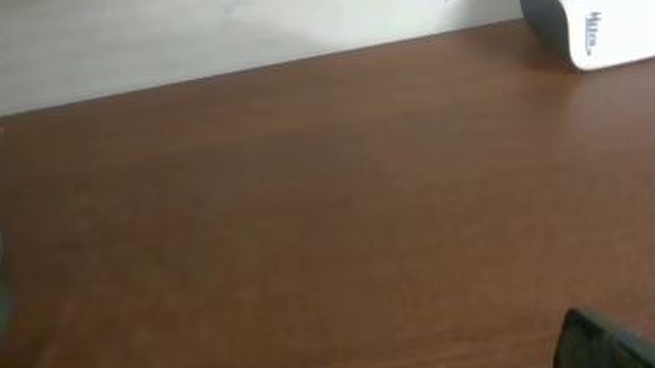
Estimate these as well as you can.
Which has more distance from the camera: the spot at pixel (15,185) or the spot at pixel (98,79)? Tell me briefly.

The spot at pixel (98,79), by depth.

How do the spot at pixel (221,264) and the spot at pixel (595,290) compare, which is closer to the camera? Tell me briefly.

Should be the spot at pixel (595,290).

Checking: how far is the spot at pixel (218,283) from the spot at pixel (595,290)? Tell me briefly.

approx 21.1 centimetres

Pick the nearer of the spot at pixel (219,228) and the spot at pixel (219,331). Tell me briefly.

That's the spot at pixel (219,331).

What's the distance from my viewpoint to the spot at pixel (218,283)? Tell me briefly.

It's 36.1 centimetres away.

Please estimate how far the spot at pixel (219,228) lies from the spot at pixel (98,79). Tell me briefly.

32.6 centimetres or so.

